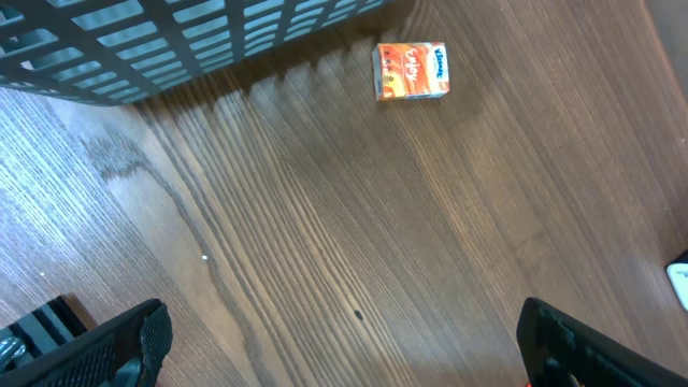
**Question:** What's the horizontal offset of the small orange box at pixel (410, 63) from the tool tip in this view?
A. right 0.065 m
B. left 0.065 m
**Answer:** A

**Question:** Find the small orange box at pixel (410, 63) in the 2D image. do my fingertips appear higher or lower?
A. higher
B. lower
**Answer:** B

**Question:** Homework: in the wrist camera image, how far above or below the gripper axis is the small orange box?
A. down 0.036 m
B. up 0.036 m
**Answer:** B

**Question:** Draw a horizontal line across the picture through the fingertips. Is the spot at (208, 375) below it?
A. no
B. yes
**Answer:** B

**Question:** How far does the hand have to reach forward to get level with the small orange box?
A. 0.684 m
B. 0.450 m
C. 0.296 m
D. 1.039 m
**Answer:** C

